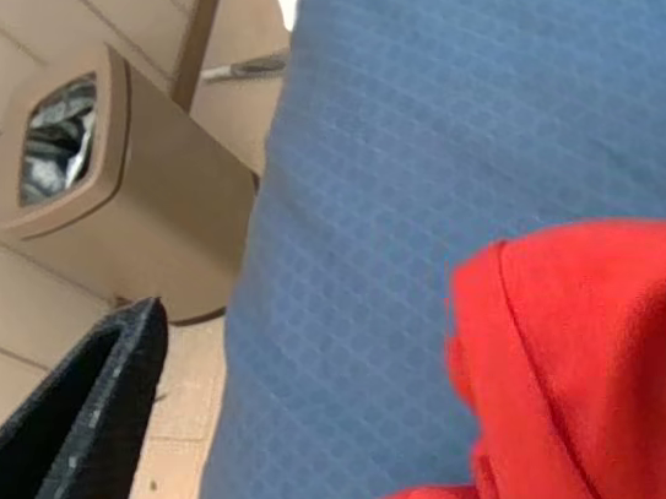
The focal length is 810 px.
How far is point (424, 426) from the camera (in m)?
0.230
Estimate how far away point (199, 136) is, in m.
1.009
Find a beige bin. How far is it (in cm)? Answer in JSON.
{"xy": [113, 189], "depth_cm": 86.0}
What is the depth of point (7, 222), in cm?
90.8
